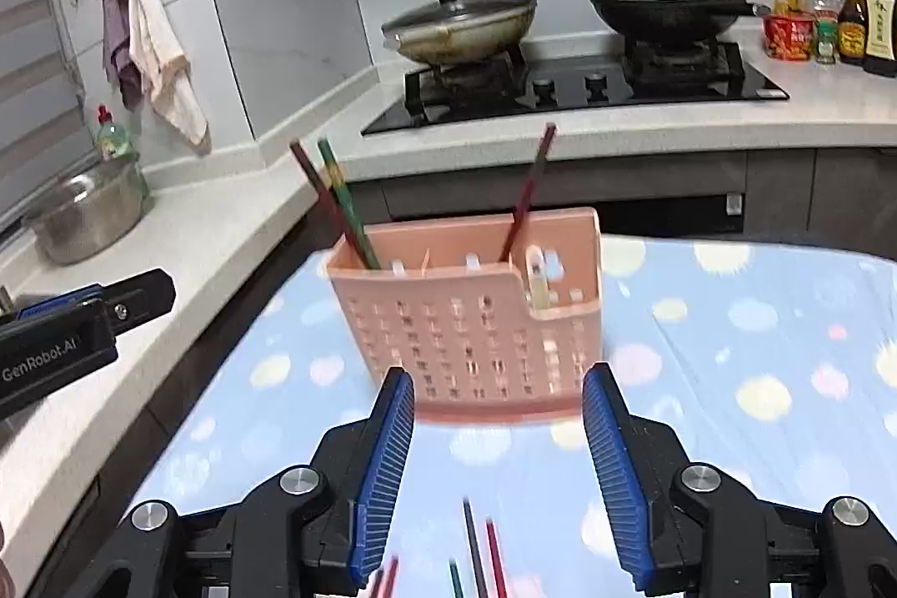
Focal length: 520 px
<question>whats closer to the camera the maroon chopstick seen at (528, 185) or the dark red chopstick seen at (496, 565)
Reply in plain English.</question>
<answer>The dark red chopstick.</answer>
<question>The pink holder width in mm? A rough figure will do. Reply in plain English.</question>
<answer>About 177 mm.</answer>
<question>Along the viewing direction, how far away is the pink holder in mm? A rough figure will do. Reply in plain English.</question>
<answer>It's 335 mm away.</answer>
